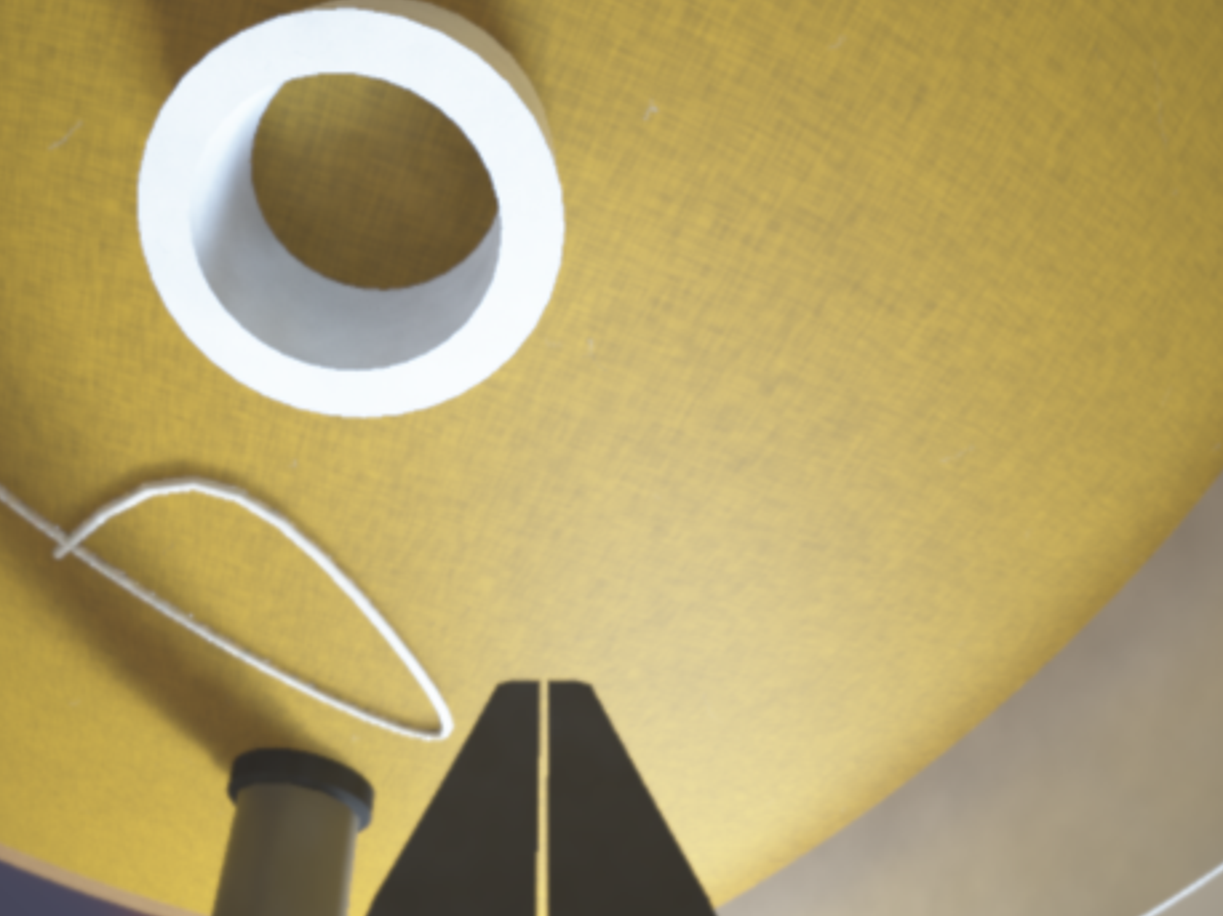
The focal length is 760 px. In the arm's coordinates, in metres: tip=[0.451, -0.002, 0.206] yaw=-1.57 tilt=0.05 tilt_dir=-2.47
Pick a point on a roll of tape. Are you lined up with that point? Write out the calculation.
Roll of tape: pixel (313, 313)
Going straight down, the gripper lands at: (532, 302)
Gap right in the image ≈ -0.063 m
Gap up in the image ≈ 0.009 m
Image right, in the arm's axes = (cos(yaw), sin(yaw)) = (cos(-1.57), sin(-1.57)) = (0.001, -1.000)
Image up, in the arm's axes = (-sin(yaw), cos(yaw)) = (1.000, 0.001)
Move = gap right × image right + gap up × image up = -0.063 × (0.001, -1.000) + 0.009 × (1.000, 0.001) = (0.009, 0.063) m
Target = tip + move = (0.451, -0.002) + (0.009, 0.063) = (0.460, 0.061) m
Length of the move = √(0.009² + 0.063²) = 0.064 m
Lined up (within 0.02 m)? 0.064 ≥ 0.02, so no
